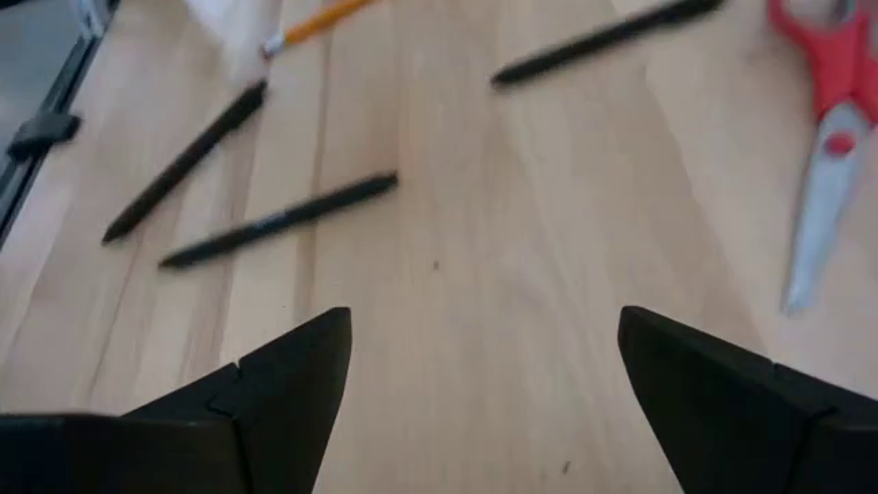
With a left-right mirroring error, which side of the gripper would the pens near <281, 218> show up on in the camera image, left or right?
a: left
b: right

b: right

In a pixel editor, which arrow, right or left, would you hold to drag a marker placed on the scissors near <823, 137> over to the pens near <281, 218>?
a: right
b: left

b: left

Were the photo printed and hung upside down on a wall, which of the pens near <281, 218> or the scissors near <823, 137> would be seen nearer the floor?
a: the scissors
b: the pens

a: the scissors

